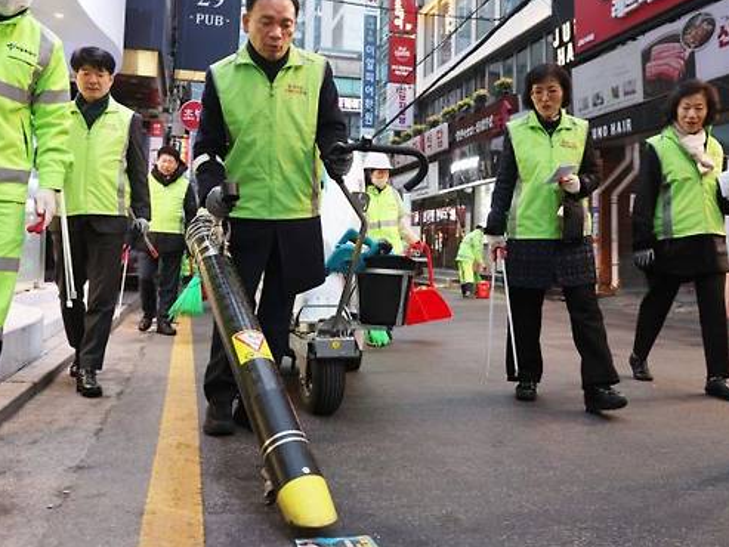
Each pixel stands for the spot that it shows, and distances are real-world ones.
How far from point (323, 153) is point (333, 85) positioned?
327 mm

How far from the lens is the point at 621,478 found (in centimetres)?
270

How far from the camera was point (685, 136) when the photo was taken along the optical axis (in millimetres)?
4607

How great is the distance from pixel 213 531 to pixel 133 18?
13.0 meters

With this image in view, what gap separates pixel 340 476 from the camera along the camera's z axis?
2648 millimetres

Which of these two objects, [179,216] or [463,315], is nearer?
[179,216]

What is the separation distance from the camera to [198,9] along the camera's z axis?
16563 millimetres

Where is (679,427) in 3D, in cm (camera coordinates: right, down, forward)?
(145, 71, 352)

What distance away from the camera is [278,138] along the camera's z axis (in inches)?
125

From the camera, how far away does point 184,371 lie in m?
4.82

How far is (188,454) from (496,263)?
2369mm

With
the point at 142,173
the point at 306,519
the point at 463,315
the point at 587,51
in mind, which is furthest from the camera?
the point at 587,51

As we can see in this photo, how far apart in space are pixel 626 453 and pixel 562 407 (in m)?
0.93

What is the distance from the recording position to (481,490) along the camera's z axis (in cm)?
255

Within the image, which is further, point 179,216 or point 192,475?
point 179,216

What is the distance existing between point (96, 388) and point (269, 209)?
1528 millimetres

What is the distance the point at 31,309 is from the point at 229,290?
293cm

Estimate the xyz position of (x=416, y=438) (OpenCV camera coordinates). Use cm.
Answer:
(22, 71, 325)

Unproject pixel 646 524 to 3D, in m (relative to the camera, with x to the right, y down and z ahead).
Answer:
(0.83, 0.73, 2.24)

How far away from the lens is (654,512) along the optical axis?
7.71 ft

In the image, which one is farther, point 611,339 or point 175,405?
point 611,339

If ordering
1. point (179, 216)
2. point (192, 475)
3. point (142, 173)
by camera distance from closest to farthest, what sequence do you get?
point (192, 475), point (142, 173), point (179, 216)

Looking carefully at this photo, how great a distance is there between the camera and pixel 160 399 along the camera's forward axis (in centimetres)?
392
